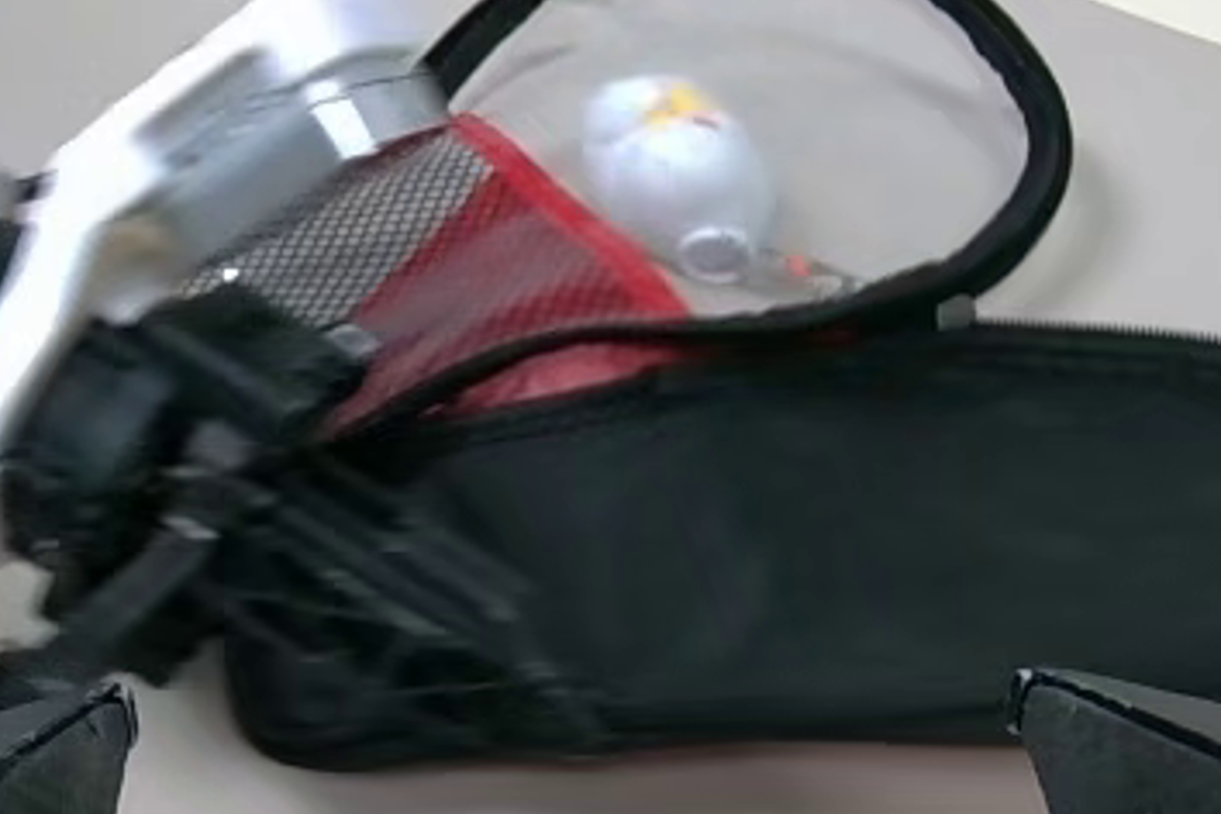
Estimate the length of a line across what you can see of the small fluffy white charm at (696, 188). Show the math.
True size ≈ 6.8 cm
Endpoints: (590, 105), (766, 243)
Size in the image = √((766 − 590)² + (243 − 105)²) = 224 px
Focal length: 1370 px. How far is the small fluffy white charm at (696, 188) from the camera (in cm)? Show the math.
Distance from the camera = focal length × true size / size in the image = 1370 × 6.8 / 224 = 41.6 cm
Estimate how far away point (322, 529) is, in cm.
24.1
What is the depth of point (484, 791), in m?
0.263
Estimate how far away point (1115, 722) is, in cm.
9.1
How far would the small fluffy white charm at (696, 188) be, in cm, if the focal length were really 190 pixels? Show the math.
Distance from the camera = focal length × true size / size in the image = 190 × 6.8 / 224 = 5.8 cm
